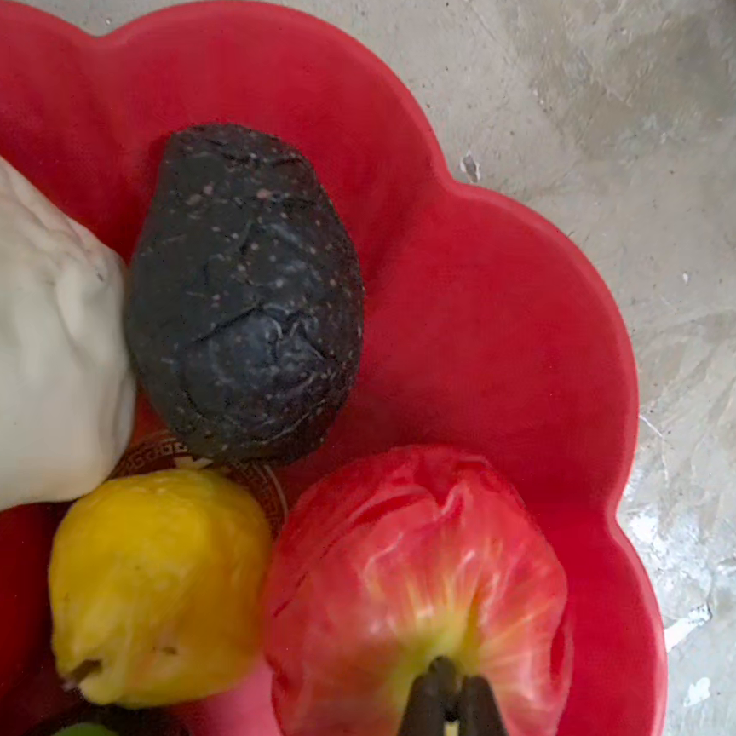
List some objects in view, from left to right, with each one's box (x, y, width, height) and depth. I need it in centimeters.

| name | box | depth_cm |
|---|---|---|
| yellow fruit | [49, 469, 223, 238] | 12.5 |
| black avocado | [125, 124, 239, 338] | 12.7 |

